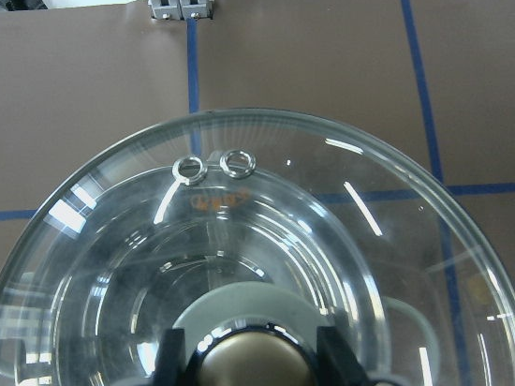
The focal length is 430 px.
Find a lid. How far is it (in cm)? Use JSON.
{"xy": [218, 221], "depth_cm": 24.5}
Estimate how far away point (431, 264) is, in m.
0.221
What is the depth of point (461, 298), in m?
0.211
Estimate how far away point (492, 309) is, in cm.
20.3
